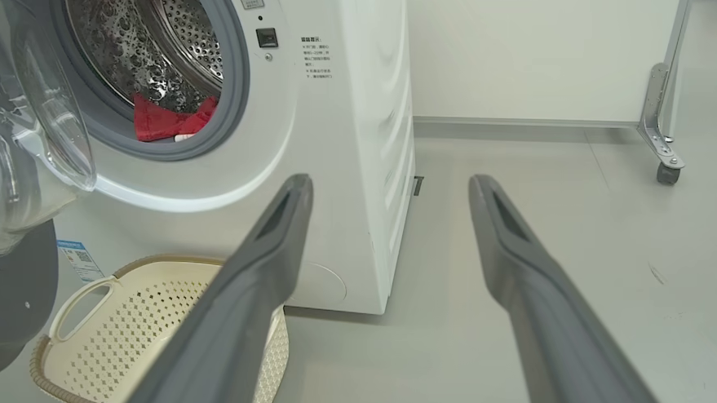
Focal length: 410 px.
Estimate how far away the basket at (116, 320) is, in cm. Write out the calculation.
Physical span ≈ 20.3 cm
Opposite edges: (61, 400), (162, 256)
Apparent span = √((162 - 61)² + (400 - 256)²) = 176 px
Depth = focal length · physical span / apparent span = 410 · 20.3 / 176 = 47.3 cm
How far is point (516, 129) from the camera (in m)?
1.04
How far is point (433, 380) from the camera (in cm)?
50.9
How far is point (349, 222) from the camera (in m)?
0.49
